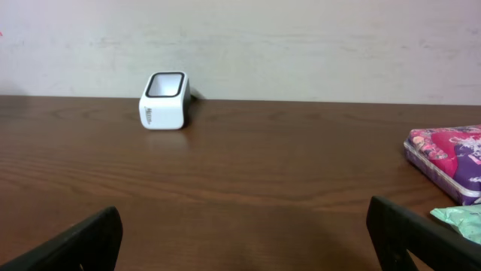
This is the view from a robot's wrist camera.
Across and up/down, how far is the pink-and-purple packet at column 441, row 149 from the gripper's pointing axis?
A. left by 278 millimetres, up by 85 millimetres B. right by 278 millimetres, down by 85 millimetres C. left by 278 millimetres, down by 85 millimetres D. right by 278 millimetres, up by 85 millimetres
B. right by 278 millimetres, down by 85 millimetres
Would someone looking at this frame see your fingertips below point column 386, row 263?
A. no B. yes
A. no
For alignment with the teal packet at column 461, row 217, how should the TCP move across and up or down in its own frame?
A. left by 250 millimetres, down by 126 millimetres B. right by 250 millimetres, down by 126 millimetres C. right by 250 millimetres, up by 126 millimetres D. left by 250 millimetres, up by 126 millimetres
B. right by 250 millimetres, down by 126 millimetres
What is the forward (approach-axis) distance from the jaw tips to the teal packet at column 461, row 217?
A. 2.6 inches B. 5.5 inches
B. 5.5 inches
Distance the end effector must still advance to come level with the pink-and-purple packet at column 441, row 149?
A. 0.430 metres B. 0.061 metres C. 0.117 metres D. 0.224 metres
D. 0.224 metres
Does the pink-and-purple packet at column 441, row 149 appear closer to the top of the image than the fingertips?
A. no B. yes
B. yes
